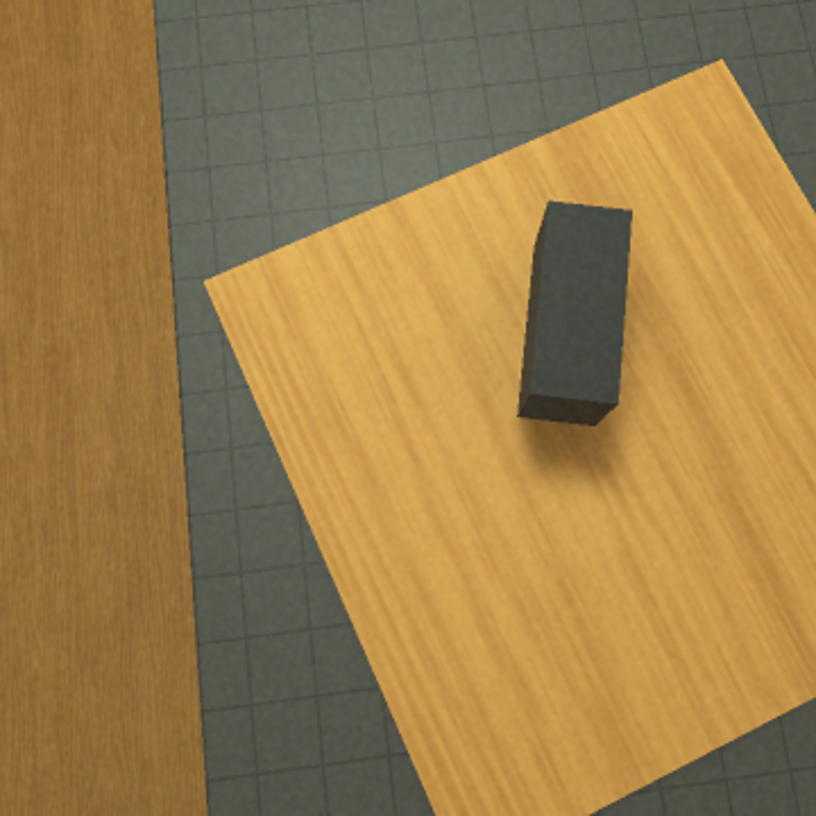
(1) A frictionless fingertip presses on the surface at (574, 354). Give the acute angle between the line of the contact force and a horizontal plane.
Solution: 90°
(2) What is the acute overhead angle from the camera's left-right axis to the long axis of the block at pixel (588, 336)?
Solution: 83°
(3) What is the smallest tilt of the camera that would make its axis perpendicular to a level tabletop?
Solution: 12°
